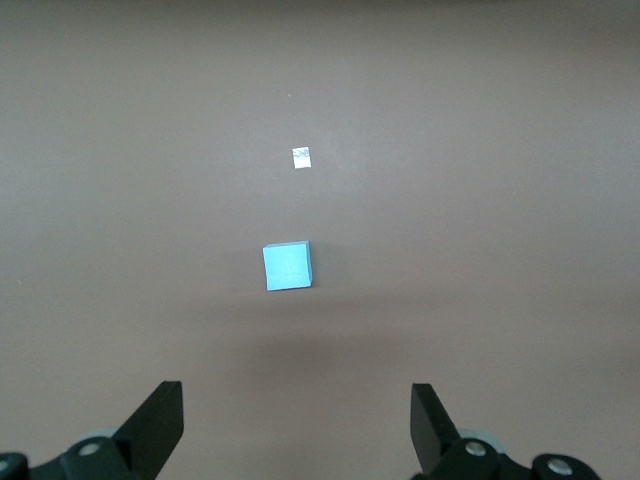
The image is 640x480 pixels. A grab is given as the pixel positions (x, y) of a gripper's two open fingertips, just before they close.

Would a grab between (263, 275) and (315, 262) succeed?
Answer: Yes

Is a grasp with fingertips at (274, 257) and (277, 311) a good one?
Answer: No

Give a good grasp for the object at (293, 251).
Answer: [[261, 267], [317, 260]]

